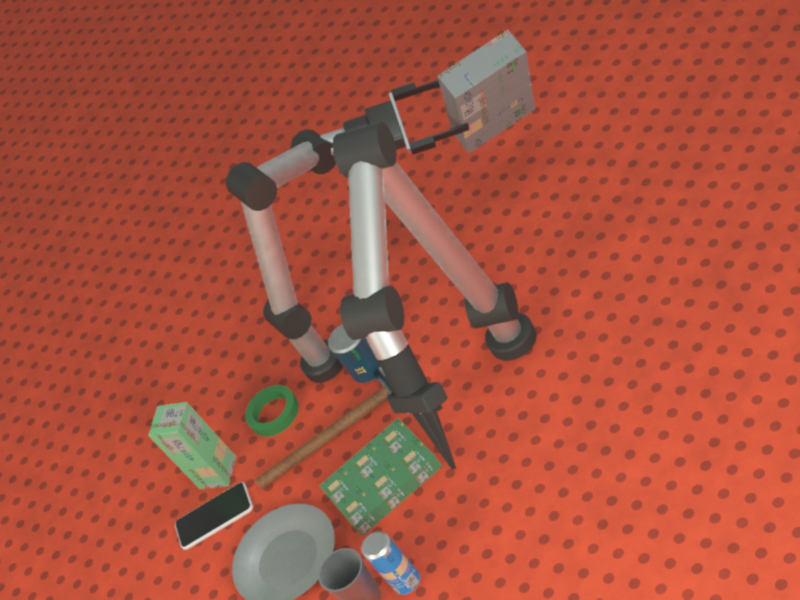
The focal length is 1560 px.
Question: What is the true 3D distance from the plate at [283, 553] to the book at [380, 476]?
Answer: 0.23m.

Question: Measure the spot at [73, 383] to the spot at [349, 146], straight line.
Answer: 1.26m.

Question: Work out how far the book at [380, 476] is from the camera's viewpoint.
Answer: 2.86m.

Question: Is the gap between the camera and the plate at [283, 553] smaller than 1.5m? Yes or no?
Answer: No.

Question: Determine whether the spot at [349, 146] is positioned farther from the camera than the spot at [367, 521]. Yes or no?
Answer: No.

